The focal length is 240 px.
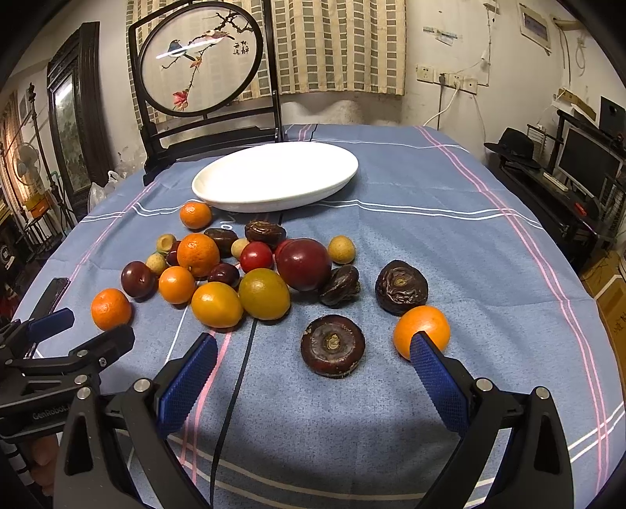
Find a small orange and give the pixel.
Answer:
(421, 327)

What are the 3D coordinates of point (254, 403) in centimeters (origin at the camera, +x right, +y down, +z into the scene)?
(-3.9, 8.8, 13.5)

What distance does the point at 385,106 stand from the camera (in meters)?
0.934

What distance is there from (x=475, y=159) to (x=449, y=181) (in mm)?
175

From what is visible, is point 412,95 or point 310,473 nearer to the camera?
point 310,473

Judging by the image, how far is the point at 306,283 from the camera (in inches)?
6.81

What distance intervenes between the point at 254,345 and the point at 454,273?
0.188 meters

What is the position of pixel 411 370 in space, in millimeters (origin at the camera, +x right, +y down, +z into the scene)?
(67, 71, 144)

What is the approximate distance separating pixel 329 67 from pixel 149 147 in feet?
2.713

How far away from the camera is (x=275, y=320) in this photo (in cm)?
18.2

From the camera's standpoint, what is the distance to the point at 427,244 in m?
0.237

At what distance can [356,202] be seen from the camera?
30.3cm

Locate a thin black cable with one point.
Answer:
(235,393)

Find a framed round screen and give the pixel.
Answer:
(200, 63)

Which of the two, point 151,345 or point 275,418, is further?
point 151,345

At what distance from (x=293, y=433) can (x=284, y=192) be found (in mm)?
292

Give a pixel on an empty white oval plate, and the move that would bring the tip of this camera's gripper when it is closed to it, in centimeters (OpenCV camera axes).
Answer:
(276, 176), offset (-6.3, -18.2, 24.1)

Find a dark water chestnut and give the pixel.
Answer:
(333, 345)

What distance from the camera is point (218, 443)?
0.112 m

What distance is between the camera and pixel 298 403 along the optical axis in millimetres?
134

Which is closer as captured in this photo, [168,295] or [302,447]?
[302,447]

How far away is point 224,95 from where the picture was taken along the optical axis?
0.405 m
